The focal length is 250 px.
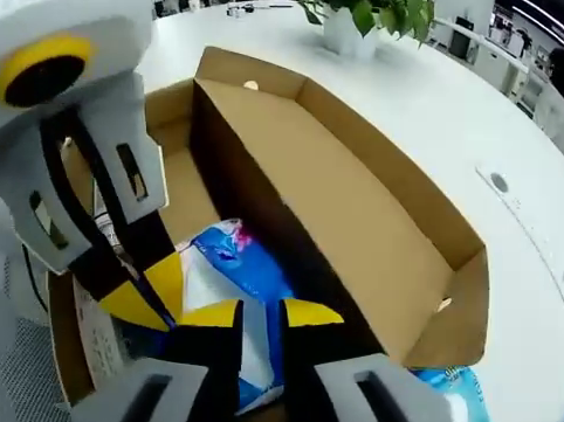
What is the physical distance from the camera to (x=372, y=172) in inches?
9.70

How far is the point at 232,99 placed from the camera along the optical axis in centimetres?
21.5

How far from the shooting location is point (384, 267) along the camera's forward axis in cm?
13.4

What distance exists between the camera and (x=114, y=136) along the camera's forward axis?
0.08 metres

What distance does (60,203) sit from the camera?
0.07 m

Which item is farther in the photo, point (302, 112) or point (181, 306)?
point (302, 112)

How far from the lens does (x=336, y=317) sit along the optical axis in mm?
89

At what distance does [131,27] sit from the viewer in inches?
1.48

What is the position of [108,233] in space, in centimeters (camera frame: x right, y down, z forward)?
(-15.5, 2.3, 18.2)

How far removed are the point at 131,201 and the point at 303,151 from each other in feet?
0.47

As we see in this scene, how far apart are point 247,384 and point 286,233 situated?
0.09m

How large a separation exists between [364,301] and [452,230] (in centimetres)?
14.5

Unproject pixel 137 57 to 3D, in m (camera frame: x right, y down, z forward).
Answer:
(-0.046, -0.050, 0.059)

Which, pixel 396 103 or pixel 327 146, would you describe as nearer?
pixel 327 146

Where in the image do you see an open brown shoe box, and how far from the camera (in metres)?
(353, 185), 0.198 metres

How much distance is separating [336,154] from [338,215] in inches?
4.03

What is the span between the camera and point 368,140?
9.71 inches

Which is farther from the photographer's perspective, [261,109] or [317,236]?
[261,109]
